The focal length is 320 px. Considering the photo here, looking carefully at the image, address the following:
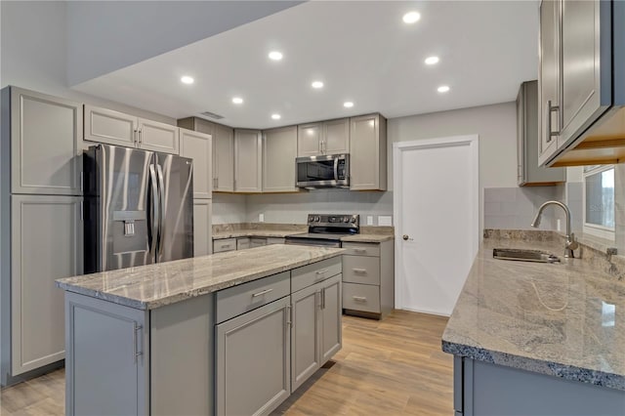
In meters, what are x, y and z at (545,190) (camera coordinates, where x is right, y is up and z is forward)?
(2.38, 0.17, 3.29)

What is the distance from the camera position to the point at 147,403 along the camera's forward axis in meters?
1.24

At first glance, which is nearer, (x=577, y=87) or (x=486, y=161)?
(x=577, y=87)

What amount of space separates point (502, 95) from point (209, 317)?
3381 mm

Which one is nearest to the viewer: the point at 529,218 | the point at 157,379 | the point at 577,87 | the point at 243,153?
the point at 577,87

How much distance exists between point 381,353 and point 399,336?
1.51 ft

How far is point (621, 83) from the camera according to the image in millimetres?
682

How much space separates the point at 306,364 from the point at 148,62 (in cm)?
258

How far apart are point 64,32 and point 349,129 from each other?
3.08m

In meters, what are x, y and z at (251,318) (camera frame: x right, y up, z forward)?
(-0.32, -0.59, 1.71)

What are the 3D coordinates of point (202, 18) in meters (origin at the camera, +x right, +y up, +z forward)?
(-0.76, 1.31, 2.22)

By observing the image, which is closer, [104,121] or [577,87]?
[577,87]

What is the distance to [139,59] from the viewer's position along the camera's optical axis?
101 inches

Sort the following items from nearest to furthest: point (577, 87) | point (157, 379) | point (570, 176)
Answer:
point (577, 87)
point (157, 379)
point (570, 176)

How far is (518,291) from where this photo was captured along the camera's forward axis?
1271 mm

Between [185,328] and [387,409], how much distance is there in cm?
142

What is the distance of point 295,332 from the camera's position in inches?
81.4

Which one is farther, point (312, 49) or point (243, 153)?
point (243, 153)

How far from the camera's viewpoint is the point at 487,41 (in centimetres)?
219

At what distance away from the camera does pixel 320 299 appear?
233cm

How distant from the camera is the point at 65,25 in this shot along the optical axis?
311 cm

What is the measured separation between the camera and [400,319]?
145 inches

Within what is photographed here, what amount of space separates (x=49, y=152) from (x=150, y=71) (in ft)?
3.33
